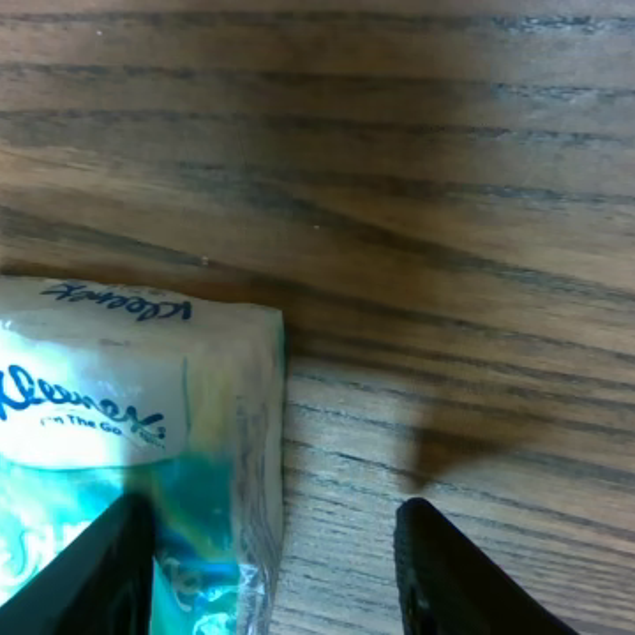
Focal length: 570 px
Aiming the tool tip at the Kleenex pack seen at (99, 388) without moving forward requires 25 mm left and 29 mm up.
